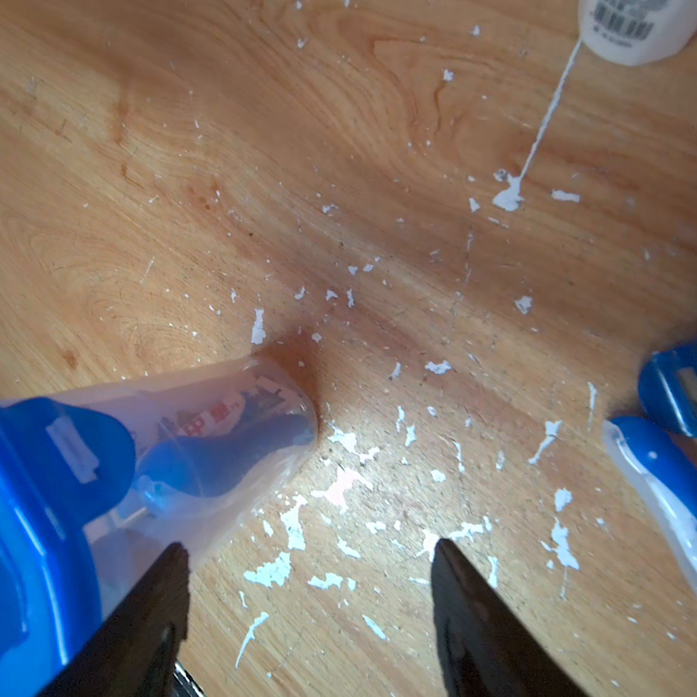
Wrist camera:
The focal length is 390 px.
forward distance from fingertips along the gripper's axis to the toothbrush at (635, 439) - 5.3cm
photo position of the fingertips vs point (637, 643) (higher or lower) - higher
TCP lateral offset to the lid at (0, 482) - left: 6.9cm
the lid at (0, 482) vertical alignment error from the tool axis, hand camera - up: 2.3cm
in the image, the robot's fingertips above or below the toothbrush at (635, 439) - below
